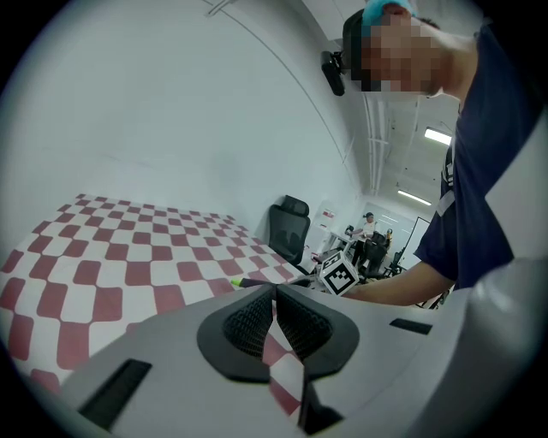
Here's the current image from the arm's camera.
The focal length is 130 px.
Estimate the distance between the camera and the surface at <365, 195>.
4.19 m
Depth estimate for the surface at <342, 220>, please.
3.60 m
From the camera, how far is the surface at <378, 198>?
3.90 m
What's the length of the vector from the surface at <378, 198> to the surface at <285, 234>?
4.62 m
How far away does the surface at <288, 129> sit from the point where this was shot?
1.02 m
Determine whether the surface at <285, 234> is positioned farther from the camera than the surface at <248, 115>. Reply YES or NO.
YES
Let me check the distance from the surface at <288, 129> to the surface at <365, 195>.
4.57 m
